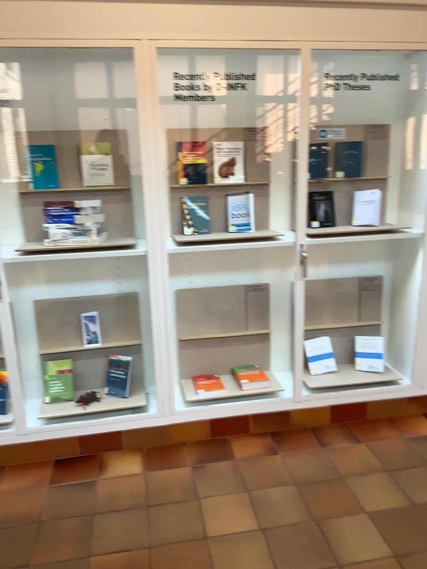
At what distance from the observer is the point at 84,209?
8.34 ft

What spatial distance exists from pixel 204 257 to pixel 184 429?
103 centimetres

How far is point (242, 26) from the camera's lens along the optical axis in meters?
2.30

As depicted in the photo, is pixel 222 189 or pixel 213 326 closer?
pixel 222 189

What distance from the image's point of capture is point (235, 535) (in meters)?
2.06

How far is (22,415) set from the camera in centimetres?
265

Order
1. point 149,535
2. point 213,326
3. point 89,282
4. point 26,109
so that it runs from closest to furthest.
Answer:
1. point 149,535
2. point 26,109
3. point 89,282
4. point 213,326

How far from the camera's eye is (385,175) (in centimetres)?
299

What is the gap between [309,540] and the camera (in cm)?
202

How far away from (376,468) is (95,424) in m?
1.54

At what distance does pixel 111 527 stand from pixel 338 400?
1.51 m

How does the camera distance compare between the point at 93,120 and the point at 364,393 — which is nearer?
the point at 93,120

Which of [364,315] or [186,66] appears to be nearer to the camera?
[186,66]

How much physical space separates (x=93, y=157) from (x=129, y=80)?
0.47 metres

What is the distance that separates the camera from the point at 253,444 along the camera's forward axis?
2.70 m

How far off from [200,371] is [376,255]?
1.40m

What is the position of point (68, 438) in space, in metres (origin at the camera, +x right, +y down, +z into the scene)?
(-0.80, 0.89, 2.64)

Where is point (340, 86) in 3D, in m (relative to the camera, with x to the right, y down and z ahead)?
(0.76, -1.14, 2.82)

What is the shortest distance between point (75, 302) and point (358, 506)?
6.19ft

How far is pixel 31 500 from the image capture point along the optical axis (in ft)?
7.55

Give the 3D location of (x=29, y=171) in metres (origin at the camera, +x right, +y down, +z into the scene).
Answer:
(-1.01, -0.59, 2.59)

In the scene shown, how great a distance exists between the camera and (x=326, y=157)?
9.37ft

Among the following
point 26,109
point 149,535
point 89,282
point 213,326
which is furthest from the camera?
point 213,326
